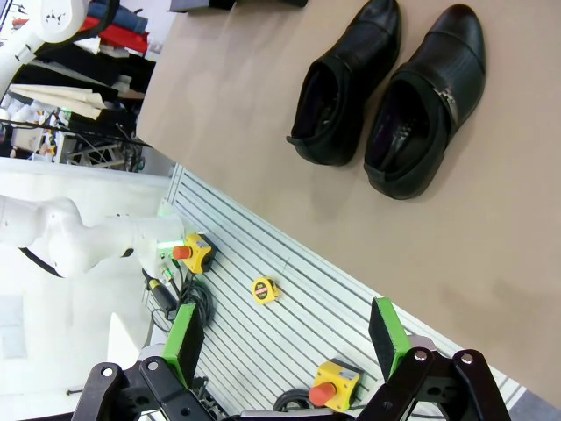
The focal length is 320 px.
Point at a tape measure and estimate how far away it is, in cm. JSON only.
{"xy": [260, 288], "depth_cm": 68.9}
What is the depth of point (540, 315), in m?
0.261
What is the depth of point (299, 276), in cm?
65.1
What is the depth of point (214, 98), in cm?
63.6
